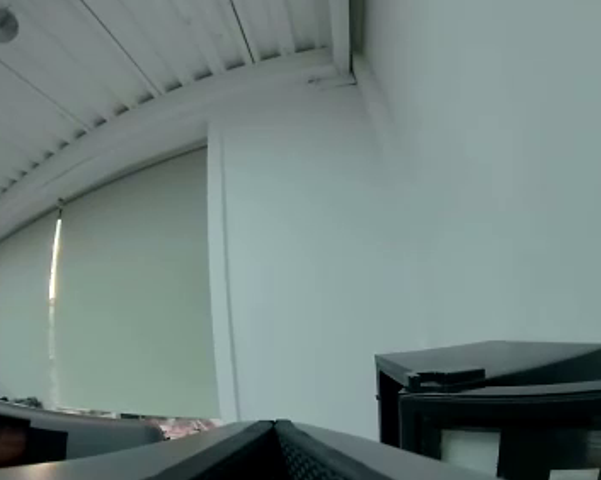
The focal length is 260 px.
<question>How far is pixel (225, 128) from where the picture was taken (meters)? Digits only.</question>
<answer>1.643</answer>
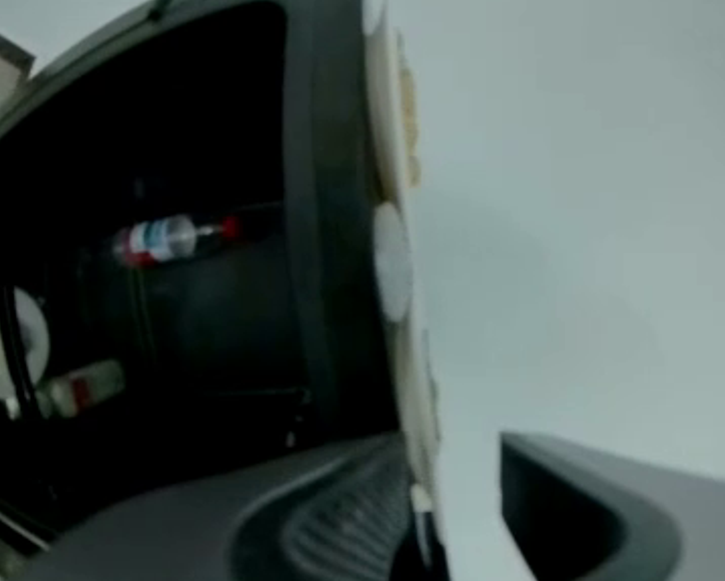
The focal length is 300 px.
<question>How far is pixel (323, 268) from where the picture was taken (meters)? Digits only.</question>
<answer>0.121</answer>
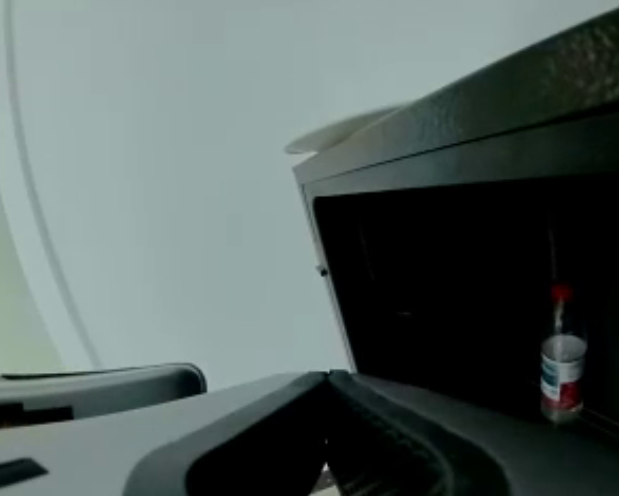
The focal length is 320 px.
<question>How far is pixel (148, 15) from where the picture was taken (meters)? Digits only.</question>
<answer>0.696</answer>
